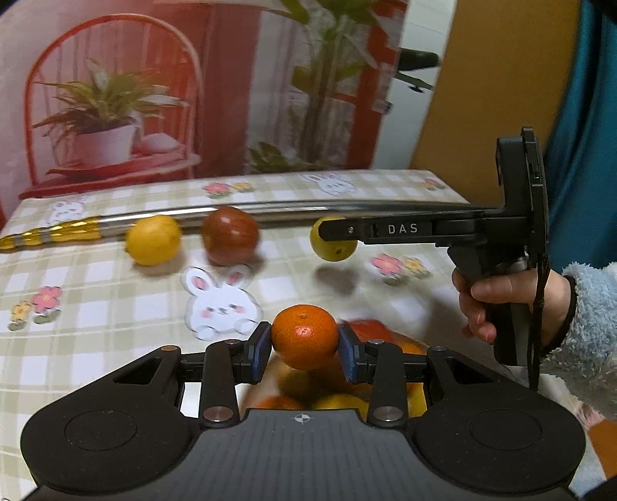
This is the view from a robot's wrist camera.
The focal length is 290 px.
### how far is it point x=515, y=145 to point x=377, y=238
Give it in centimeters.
13.0 cm

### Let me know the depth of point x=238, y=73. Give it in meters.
0.514 m

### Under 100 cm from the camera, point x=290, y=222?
yes

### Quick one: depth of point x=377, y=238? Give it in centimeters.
20.5 cm

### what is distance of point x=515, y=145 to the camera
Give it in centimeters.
15.4 cm

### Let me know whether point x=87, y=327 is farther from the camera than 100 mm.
yes

